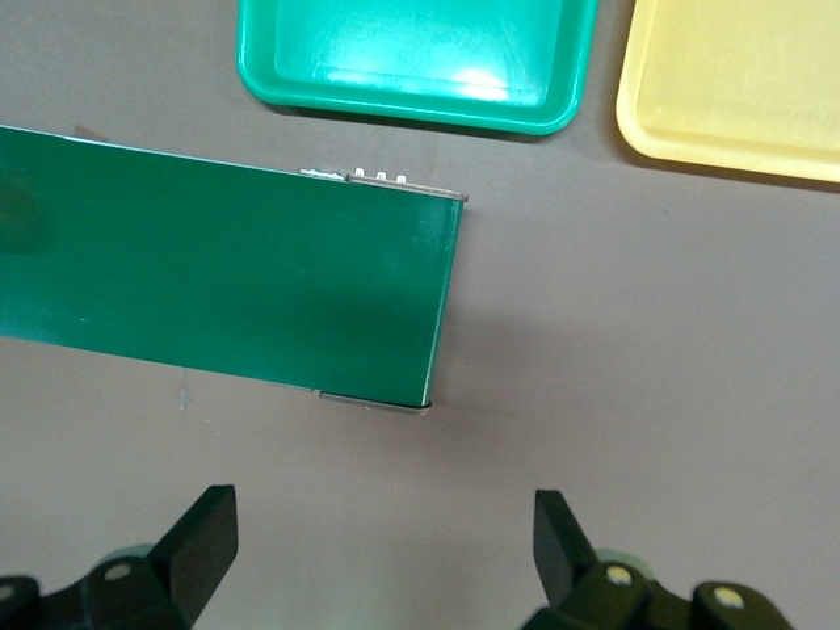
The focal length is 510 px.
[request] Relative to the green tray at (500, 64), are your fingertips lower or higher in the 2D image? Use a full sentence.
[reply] In the 2D image, the fingertips appear lower than the green tray at (500, 64).
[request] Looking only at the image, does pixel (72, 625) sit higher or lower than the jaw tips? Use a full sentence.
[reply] In the image, pixel (72, 625) appears lower than the jaw tips.
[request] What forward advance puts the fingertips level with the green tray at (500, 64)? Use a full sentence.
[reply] The axial distance from the jaws to the green tray at (500, 64) is 9.6 inches.
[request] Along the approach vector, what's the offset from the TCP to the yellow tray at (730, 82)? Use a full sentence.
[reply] Moving straight along its axis, the tool tip reaches the level of the yellow tray at (730, 82) after 9.2 inches.
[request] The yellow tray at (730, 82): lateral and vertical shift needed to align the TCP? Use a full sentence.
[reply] You point straight at the yellow tray at (730, 82) after moving 9.5 inches to the right and 8.2 inches up.
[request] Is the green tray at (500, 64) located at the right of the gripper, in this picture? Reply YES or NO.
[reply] YES
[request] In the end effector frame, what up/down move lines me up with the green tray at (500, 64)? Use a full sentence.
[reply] In the wrist view, the vertical jog that puts the tool tip in line with the green tray at (500, 64) is 8.8 inches up.
